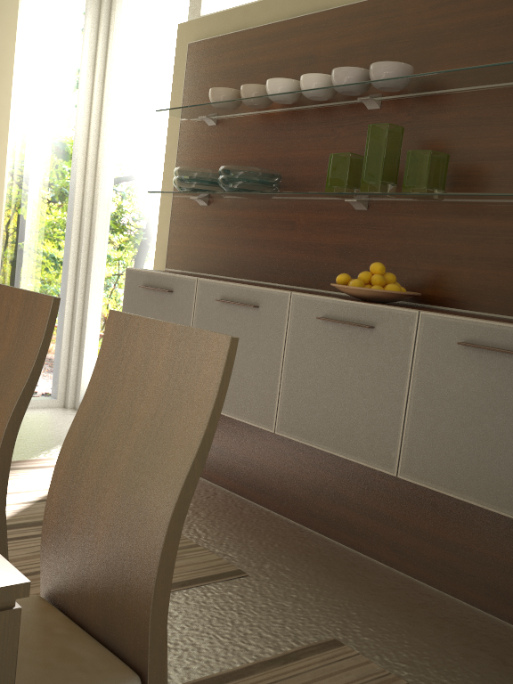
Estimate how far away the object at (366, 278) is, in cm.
296.8
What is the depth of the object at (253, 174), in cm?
358.0
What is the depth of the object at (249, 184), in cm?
358.5
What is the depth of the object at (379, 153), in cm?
297.9
